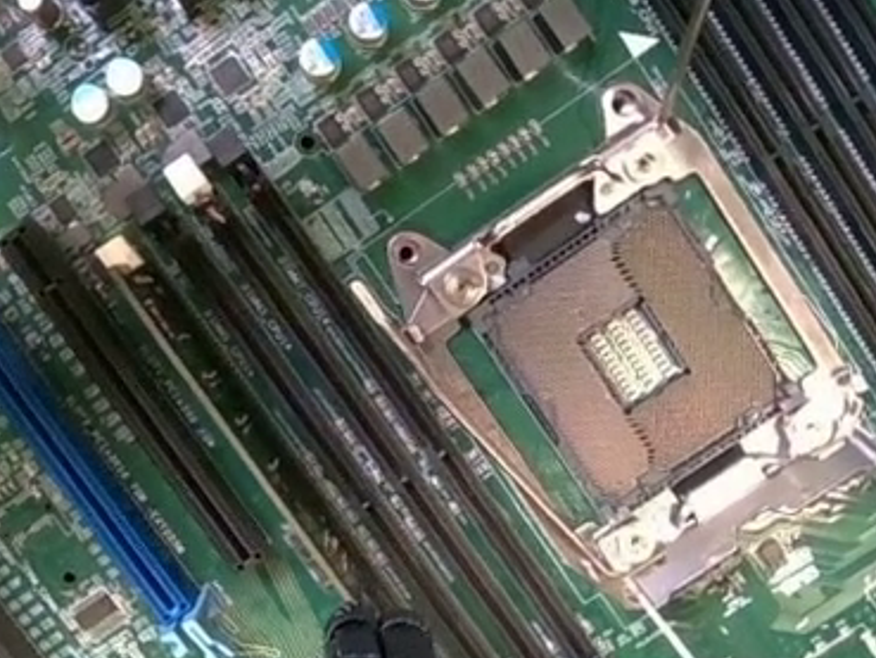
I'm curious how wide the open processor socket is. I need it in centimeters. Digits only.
8
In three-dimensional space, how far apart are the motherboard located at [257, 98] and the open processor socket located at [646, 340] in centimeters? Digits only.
10
